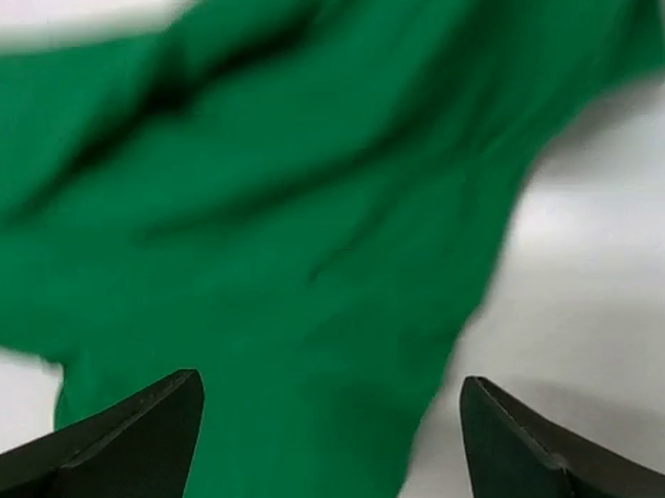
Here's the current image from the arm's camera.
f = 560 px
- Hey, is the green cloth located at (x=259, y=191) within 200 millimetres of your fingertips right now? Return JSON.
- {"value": true}
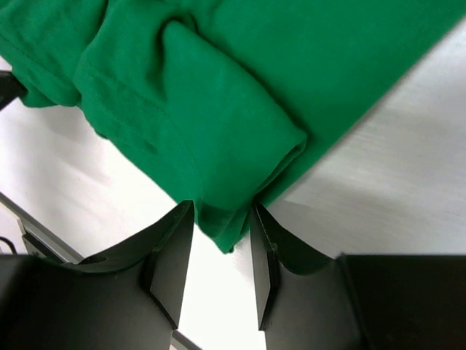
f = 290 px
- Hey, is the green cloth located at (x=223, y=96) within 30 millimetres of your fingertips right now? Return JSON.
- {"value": false}
